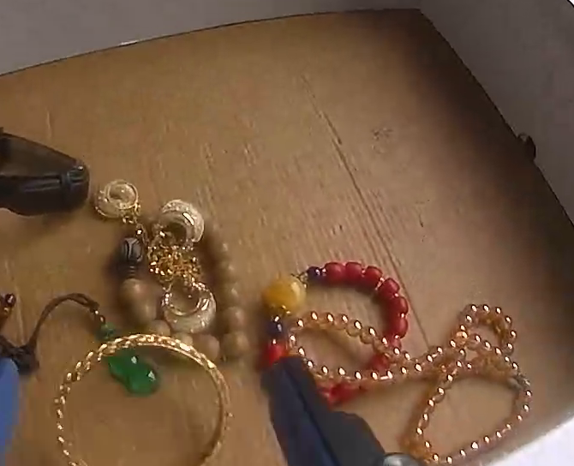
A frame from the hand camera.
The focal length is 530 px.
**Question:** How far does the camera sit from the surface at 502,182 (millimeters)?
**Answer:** 298mm

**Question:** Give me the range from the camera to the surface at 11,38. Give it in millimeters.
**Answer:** 276mm

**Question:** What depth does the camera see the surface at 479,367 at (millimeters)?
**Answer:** 234mm

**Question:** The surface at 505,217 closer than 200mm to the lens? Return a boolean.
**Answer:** False

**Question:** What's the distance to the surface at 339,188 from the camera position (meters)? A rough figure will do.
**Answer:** 0.28m

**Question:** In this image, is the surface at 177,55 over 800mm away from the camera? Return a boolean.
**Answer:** False

